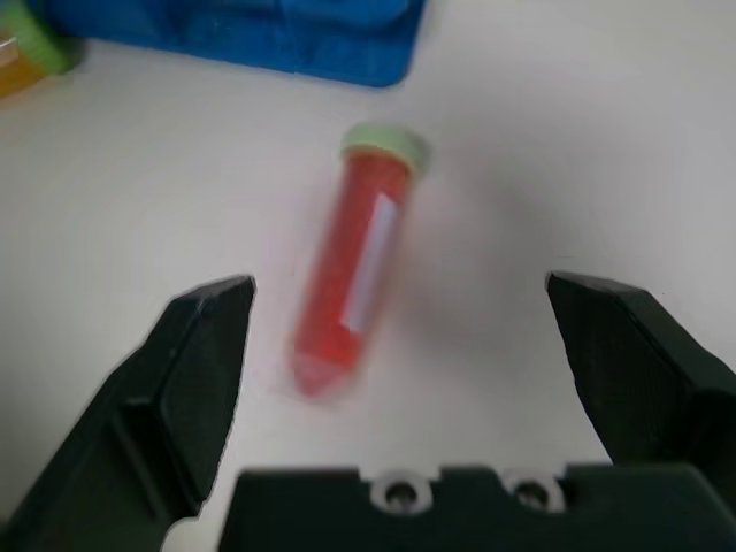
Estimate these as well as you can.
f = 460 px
### What's the distance from my viewpoint to the surface at (639, 106) (inches)?
8.7 inches.

### What's the distance from my viewpoint to the red tube at pixel (347, 273) (inches)?
7.0 inches.

### What's the distance from my viewpoint to the surface at (18, 75) (inches)?
8.9 inches.

### What's the distance from my viewpoint to the surface at (495, 61) (inches)?
9.0 inches.

### What's the distance from my viewpoint to the surface at (320, 240) (inches)?
8.1 inches.

### What's the distance from my viewpoint to the surface at (414, 399) (inches)?
7.3 inches.

